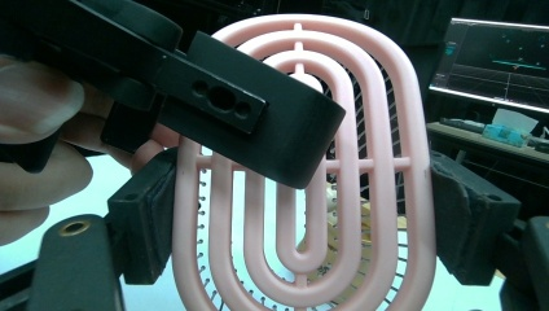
What's the distance to the spot at column 490, row 80 from the camera position? In mm, please. No need to be exact. Reply in plain English.
It's 1310 mm away.
how far is it the spot at column 479, row 121 to the spot at column 490, row 80
In mm, please. No need to be exact. Reply in plain English.
The distance is about 198 mm.
Depth estimate for the spot at column 479, row 121, please. In mm, please. No need to be exact. Reply in plain English.
Roughly 1394 mm.
Determine whether the spot at column 534, row 182 or the spot at column 316, row 192 is closer to the camera. Reply in plain English.
That's the spot at column 316, row 192.
Looking at this photo, what's the depth of the spot at column 165, row 222? In mm, please. No need to be exact. Reply in plain English.
The depth is 72 mm.
